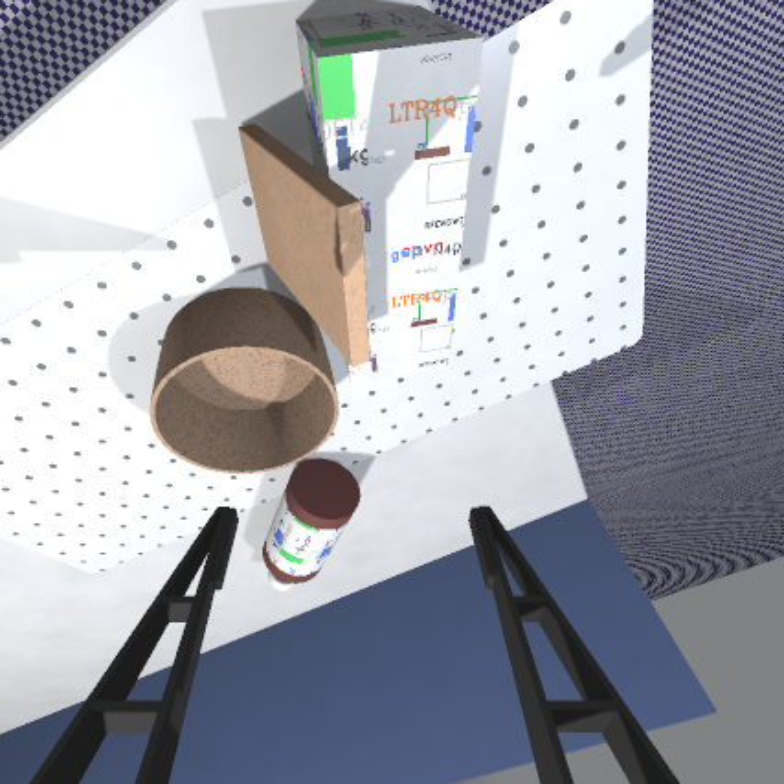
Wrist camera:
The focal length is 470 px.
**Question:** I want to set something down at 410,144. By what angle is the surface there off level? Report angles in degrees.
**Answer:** 0 degrees.

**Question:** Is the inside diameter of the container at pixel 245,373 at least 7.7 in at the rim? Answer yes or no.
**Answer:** No.

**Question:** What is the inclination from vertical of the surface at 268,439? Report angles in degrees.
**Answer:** 1 degree.

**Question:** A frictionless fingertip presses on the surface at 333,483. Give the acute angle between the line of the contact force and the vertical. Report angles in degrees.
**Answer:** 90 degrees.

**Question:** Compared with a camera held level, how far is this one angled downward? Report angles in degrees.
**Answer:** 43 degrees.

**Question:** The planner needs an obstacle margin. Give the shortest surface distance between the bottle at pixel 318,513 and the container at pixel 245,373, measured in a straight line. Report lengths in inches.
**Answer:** 2.3 in.

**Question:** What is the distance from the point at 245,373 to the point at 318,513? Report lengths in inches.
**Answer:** 4.8 in.

